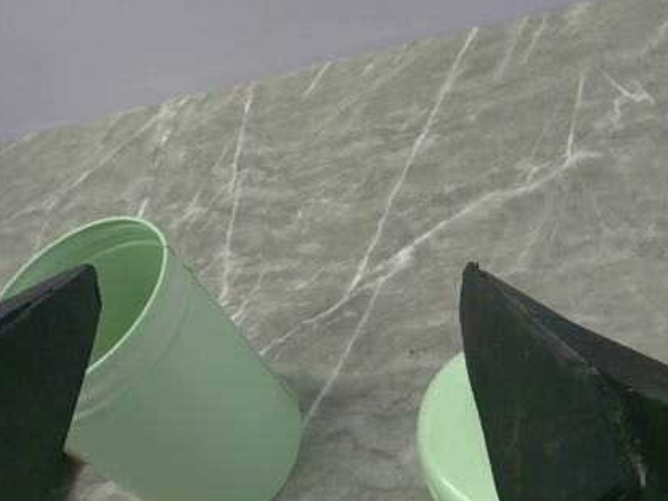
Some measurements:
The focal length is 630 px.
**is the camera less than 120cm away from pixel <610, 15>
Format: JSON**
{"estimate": true}

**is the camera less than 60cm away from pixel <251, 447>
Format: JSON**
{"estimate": true}

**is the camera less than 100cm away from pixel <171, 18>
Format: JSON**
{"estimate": true}

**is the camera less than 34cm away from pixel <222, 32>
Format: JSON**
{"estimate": false}

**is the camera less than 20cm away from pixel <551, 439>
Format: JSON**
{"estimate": true}

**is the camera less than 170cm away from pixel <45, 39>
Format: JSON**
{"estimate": true}

